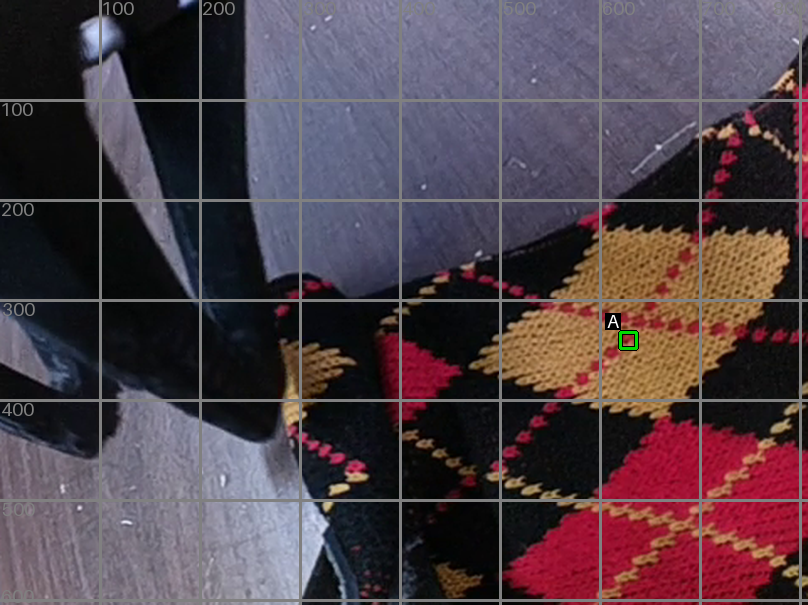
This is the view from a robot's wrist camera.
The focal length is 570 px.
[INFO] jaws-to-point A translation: Right: 4.1 cm, up: 3.9 cm and forward: 1.1 cm.
